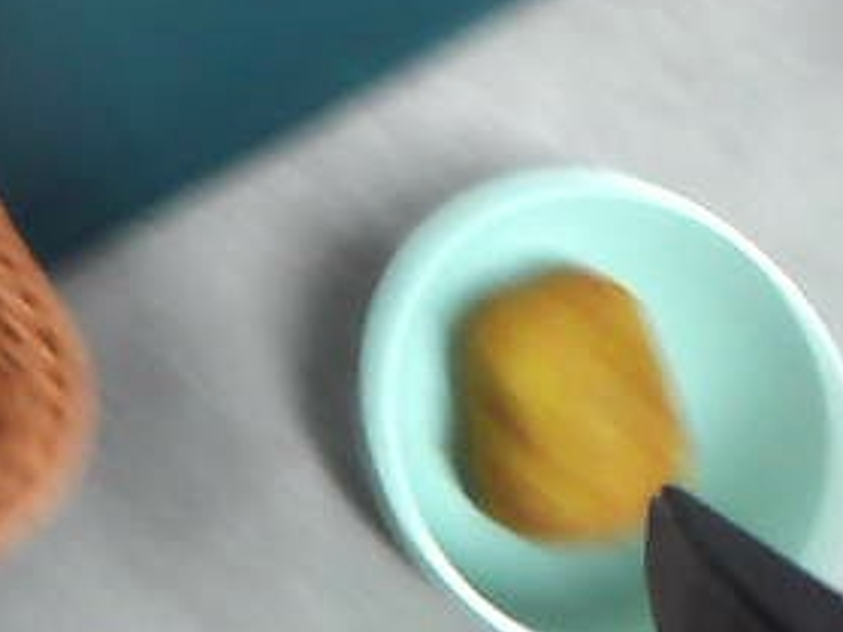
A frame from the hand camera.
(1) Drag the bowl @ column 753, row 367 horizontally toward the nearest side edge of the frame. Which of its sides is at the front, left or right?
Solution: right
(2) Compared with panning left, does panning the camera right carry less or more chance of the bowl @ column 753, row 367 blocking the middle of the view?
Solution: more
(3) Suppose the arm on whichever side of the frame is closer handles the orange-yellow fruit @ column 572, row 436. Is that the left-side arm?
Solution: no
